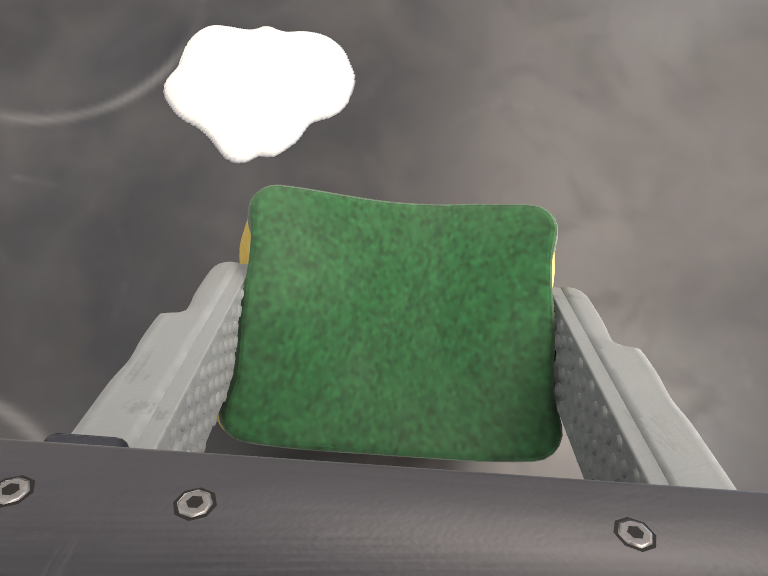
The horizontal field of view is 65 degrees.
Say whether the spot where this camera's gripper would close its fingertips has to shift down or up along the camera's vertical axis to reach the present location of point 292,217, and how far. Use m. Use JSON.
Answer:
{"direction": "up", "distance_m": 0.023}

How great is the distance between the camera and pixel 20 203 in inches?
9.17

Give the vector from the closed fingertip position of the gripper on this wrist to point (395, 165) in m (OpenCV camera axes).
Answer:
(0.001, -0.055, 0.079)

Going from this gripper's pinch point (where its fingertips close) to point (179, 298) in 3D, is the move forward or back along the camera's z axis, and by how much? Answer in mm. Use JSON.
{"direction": "forward", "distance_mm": 61}

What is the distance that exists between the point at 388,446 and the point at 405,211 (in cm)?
6.1

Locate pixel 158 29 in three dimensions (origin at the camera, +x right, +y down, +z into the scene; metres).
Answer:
(-0.096, -0.110, 0.256)

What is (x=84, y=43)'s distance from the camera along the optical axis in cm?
25.3

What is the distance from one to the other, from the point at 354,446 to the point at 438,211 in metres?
0.065

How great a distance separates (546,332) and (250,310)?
2.84 inches

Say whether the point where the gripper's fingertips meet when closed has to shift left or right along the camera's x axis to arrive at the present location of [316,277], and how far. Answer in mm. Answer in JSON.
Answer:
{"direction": "left", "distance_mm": 21}

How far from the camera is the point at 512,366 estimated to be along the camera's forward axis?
0.480 ft

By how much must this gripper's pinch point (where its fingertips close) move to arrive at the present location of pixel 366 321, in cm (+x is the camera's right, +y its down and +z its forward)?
(-0.8, 0.3, -1.1)

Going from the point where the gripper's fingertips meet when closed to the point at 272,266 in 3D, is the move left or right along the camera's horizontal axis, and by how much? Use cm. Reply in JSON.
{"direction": "left", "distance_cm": 3.1}

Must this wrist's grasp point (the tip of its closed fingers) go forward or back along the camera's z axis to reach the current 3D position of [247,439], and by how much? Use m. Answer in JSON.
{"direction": "back", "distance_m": 0.024}

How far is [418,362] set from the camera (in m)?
0.151

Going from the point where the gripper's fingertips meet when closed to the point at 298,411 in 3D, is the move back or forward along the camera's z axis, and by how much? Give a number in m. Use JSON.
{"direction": "back", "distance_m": 0.020}

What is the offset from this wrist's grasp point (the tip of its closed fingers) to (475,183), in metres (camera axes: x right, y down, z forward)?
(0.033, -0.047, 0.078)

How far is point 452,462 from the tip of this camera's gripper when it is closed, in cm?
7.8

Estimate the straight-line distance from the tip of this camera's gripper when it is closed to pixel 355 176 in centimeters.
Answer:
9.3

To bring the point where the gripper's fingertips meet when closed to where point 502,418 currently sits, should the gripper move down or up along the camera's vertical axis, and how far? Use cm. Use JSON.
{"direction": "down", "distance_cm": 2.6}
